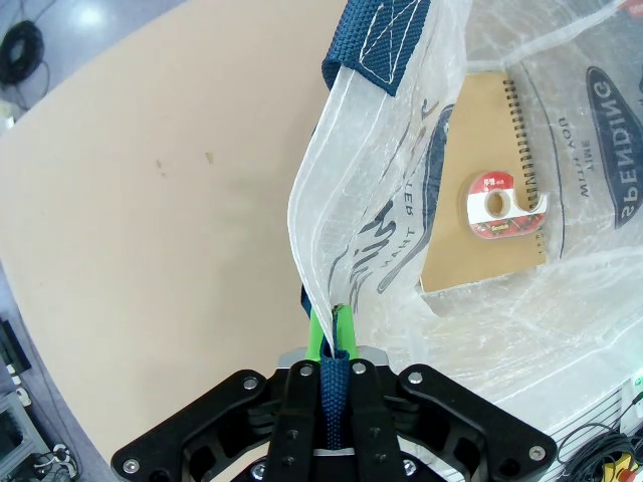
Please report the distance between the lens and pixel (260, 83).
Roughly 34.5 centimeters
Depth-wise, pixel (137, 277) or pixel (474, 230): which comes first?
Pixel (474, 230)
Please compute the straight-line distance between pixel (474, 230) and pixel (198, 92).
Roughly 31.4 centimeters
